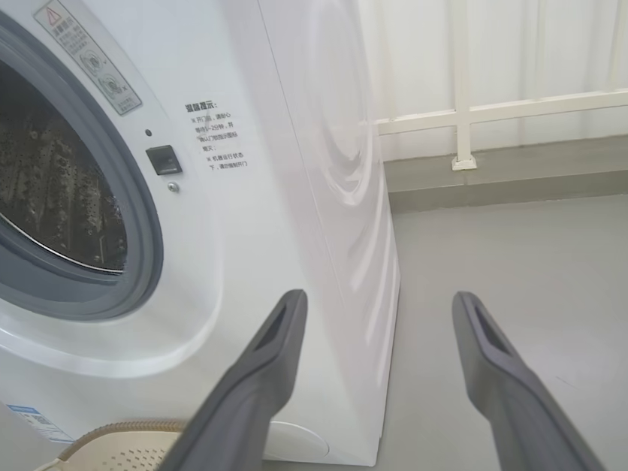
From where this photo was taken, how far away is the point at 275,24 (m)?
The depth of the point at 275,24 is 0.290 m.

Could you work out the distance between the point at 280,139 and the point at 118,416 (m)?
The real-world distance between the point at 280,139 and the point at 118,416 is approximately 0.497 m.

Find the distance between the point at 589,391 and the camera. Answer in m.
The point at 589,391 has a depth from the camera of 0.494 m.

Say the depth of the point at 118,416. Answer in m.
The point at 118,416 lies at roughly 0.551 m from the camera.

How much distance separates the camera from the point at 19,453 (m)?
Looking through the camera, the point at 19,453 is about 0.711 m away.

